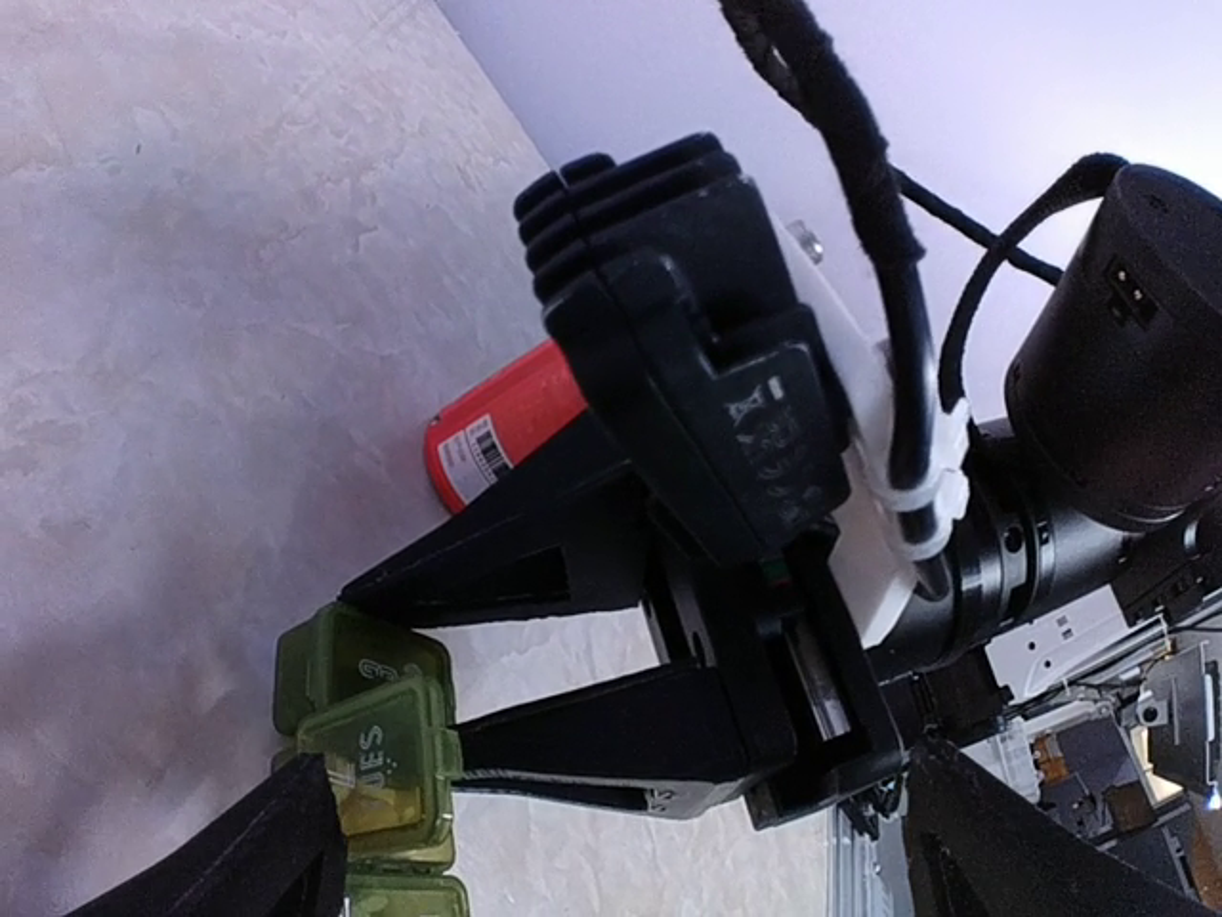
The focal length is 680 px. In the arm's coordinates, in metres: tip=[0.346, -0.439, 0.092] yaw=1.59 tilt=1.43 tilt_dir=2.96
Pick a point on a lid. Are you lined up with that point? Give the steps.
Lid: pixel (384, 740)
Spot straight below the gripper: (322, 854)
Gap right in the image ≈ -0.020 m, after correcting for the viewing angle (in raw pixels, the point is right of the landing spot)
Gap up in the image ≈ 0.011 m
Image right, in the arm's axes = (cos(yaw), sin(yaw)) = (cos(1.59), sin(1.59)) = (-0.019, 1.000)
Image up, in the arm's axes = (-sin(yaw), cos(yaw)) = (-1.000, -0.019)
Move = gap right × image right + gap up × image up = -0.020 × (-0.019, 1.000) + 0.011 × (-1.000, -0.019) = (-0.011, -0.020) m
Target = tip + move = (0.346, -0.439) + (-0.011, -0.020) = (0.335, -0.459) m
Distance to move = √((-0.011)² + (-0.020)²) = 0.023 m
Lined up (within 0.02 m)? 0.023 ≥ 0.02, so no
